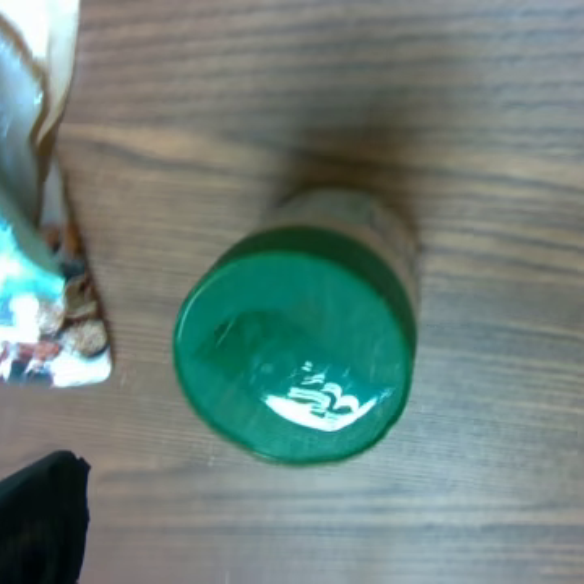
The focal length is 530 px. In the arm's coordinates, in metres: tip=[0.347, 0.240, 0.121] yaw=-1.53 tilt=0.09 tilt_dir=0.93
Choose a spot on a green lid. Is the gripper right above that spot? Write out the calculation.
Green lid: at (296, 344)
Spot straight below the gripper: (377, 363)
Offset right in the image ≈ -0.021 m
Offset up in the image ≈ 0.004 m
Image right, in the arm's axes = (cos(yaw), sin(yaw)) = (cos(-1.53), sin(-1.53)) = (0.041, -0.999)
Image up, in the arm's axes = (-sin(yaw), cos(yaw)) = (0.999, 0.041)
Move = offset right · image right + offset up · image up = -0.021 · (0.041, -0.999) + 0.004 · (0.999, 0.041) = (0.003, 0.021) m
New position = tip + move = (0.347, 0.240) + (0.003, 0.021) = (0.350, 0.261) m
Distance to move = √(0.003² + 0.021²) = 0.021 m
Lined up (within 0.02 m)? 0.021 ≥ 0.02, so no
